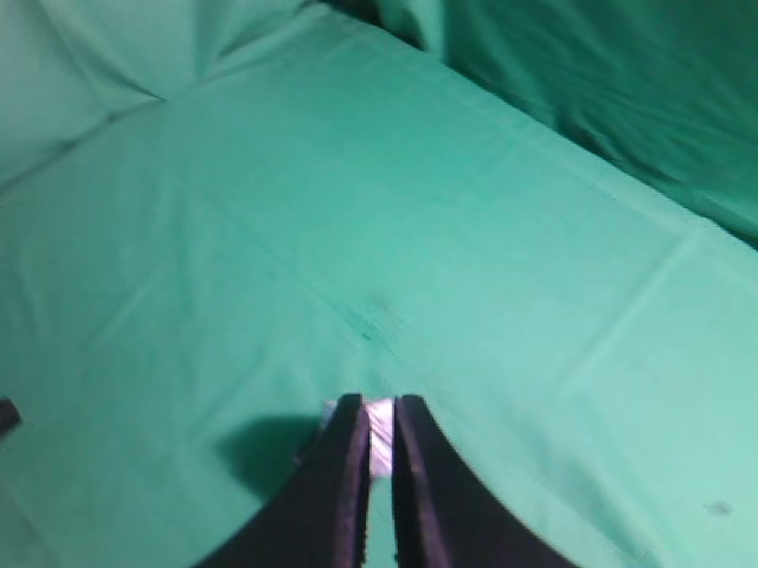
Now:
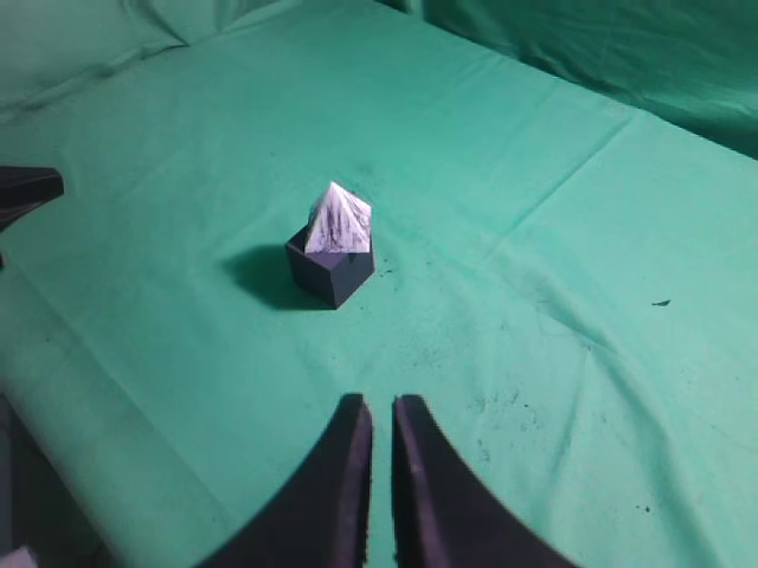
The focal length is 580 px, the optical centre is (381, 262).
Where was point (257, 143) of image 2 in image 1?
[252, 256]
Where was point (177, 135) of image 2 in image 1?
[156, 241]
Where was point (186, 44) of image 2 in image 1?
[162, 99]
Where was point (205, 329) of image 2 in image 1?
[201, 548]
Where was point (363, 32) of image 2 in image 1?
[370, 80]
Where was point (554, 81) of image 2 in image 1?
[600, 166]
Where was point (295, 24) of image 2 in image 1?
[290, 64]
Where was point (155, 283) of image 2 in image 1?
[140, 475]
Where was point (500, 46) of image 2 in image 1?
[535, 107]
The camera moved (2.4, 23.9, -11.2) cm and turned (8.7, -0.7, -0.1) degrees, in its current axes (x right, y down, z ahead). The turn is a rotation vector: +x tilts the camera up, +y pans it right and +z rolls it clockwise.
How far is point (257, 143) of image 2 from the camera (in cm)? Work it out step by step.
Same point in image 1: (252, 256)
Lens distortion: small
Corrected for the turn = (252, 256) rotated by (-8.7, 0.7, 0.1) degrees = (258, 344)
Parallax in y = 344 - 143 = 201 px
Pixels from centre = 344 - 262 = 82 px
Depth = (focal length × move down - pixels from centre × move ahead) / parallax = (580 × 23.9 - 82 × (-11.2)) / 201 = (13862 - (-918.4)) / 201 = 14780.4 / 201 = 73.5 cm
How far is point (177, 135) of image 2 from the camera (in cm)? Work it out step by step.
Same point in image 1: (156, 241)
Lens distortion: small
Corrected for the turn = (156, 241) rotated by (-8.7, 0.7, 0.1) degrees = (163, 329)
Parallax in y = 329 - 135 = 194 px
Pixels from centre = 329 - 262 = 67 px
Depth = (focal length × move down - pixels from centre × move ahead) / parallax = (580 × 23.9 - 67 × (-11.2)) / 194 = (13862 - (-750.4)) / 194 = 14612.4 / 194 = 75.3 cm
